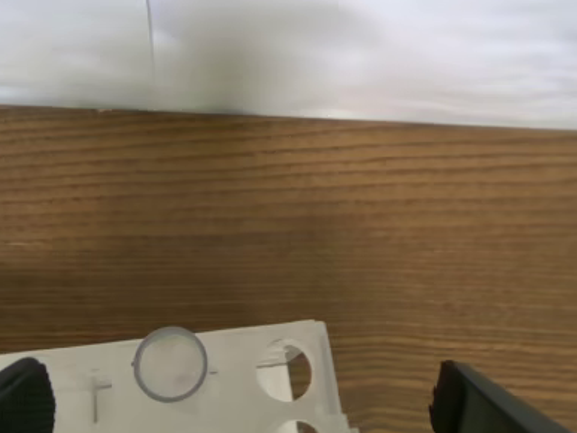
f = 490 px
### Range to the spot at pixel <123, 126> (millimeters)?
around 279 mm

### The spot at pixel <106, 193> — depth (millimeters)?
around 260 mm

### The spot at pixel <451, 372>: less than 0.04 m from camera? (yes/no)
no

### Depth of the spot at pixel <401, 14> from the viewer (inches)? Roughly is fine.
around 10 in

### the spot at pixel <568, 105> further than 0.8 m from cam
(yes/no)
no

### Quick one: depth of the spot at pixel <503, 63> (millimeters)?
around 285 mm

